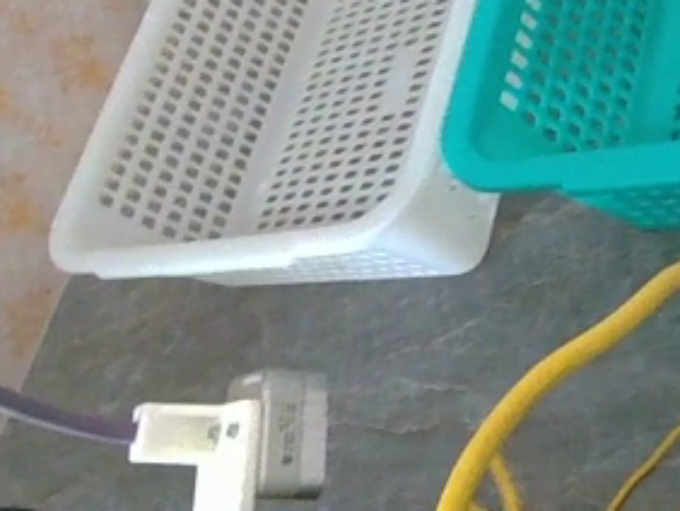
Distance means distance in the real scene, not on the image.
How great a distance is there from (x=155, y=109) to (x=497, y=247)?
238 millimetres

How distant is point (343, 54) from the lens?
62.4 cm

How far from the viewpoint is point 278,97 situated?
2.078 ft

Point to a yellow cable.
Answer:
(584, 350)

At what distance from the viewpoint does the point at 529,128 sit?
39.0cm

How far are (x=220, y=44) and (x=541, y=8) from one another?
269 mm

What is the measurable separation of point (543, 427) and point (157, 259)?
19.8 cm

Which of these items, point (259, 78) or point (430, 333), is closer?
point (430, 333)

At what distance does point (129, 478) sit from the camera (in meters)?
0.57

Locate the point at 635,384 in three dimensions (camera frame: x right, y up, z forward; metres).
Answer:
(0.124, -0.054, 0.387)

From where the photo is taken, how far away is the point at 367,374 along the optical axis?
0.49 meters

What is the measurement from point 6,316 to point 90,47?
243mm

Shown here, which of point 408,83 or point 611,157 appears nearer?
point 611,157

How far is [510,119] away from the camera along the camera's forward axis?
1.258 feet

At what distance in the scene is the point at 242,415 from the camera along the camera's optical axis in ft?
1.03

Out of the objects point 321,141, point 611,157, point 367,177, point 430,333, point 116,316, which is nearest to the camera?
point 611,157

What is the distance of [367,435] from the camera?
470 mm

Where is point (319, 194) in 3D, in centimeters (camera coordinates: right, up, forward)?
(-1.1, 3.7, 57.3)
